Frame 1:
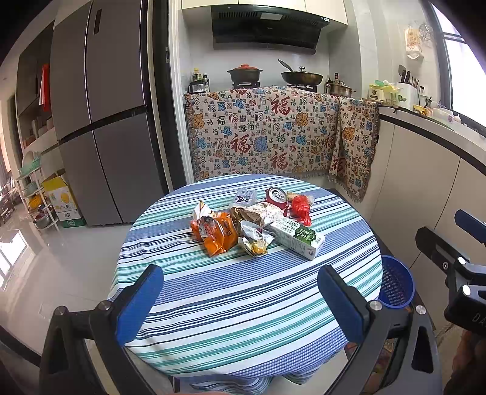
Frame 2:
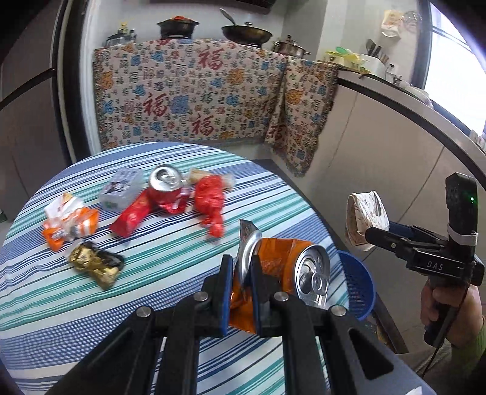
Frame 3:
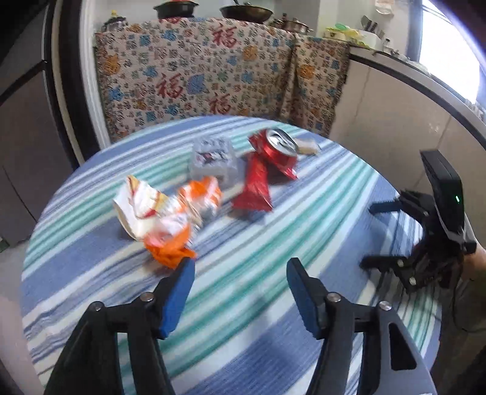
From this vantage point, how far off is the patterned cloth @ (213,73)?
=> Approximately 66 centimeters.
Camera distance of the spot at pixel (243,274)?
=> Approximately 17 centimeters.
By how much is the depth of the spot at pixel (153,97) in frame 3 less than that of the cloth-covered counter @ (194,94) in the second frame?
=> 11 centimeters.
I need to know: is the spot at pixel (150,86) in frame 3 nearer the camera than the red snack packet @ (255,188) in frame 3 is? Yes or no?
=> No.
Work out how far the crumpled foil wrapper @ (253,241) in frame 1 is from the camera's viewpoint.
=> Approximately 37 centimeters.
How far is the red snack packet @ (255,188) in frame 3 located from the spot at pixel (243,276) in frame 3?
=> Approximately 10 centimeters.
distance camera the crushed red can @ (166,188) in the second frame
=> Approximately 25 centimeters.
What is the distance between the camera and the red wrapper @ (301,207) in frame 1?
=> Approximately 47 centimeters.
